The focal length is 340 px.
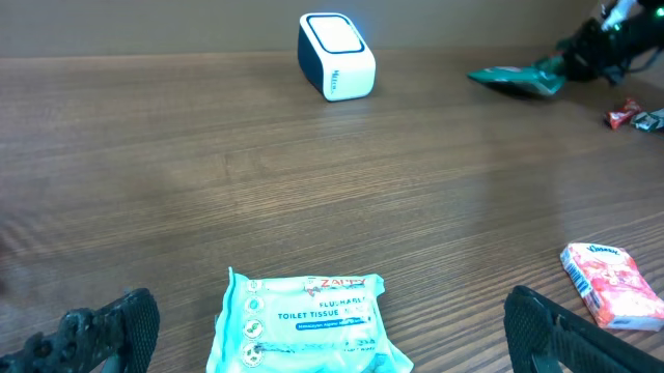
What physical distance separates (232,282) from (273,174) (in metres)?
0.152

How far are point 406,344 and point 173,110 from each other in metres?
0.383

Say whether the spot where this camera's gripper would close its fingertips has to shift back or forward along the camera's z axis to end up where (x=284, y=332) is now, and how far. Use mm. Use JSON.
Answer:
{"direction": "forward", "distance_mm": 119}

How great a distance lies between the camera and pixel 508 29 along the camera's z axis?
0.795 m

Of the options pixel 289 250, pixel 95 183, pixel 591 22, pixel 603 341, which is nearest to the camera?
pixel 603 341

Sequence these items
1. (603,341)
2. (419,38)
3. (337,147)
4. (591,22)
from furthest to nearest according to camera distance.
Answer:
(419,38), (591,22), (337,147), (603,341)

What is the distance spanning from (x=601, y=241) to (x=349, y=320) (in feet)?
1.021

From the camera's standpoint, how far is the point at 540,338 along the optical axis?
0.077m

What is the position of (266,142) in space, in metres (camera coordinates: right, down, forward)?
(-0.080, -0.054, 0.406)

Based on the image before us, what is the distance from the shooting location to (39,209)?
0.292 metres

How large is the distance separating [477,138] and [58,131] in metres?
0.526

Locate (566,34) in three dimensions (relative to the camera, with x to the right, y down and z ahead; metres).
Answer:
(0.622, -0.406, 0.883)

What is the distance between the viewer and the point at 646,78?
78.0cm

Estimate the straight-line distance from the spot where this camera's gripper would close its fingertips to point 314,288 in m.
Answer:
0.145

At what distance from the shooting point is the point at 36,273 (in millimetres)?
249

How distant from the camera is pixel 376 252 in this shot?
307 mm

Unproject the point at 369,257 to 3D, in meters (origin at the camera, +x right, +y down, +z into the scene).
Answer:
(0.033, 0.063, 0.302)

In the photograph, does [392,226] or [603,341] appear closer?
[603,341]

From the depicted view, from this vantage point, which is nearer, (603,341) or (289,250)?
(603,341)

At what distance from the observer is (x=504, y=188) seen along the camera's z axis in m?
0.404

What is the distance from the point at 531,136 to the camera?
0.510 meters

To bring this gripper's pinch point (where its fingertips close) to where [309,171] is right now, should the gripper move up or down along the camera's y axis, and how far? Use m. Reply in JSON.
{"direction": "up", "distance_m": 0.052}

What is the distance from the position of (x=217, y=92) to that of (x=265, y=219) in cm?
25.0

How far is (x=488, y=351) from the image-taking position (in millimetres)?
252

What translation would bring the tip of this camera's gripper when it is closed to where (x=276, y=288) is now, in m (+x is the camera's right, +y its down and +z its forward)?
(-0.038, 0.036, 0.137)

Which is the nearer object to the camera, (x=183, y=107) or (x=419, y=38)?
(x=183, y=107)

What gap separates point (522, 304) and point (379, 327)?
0.494 feet
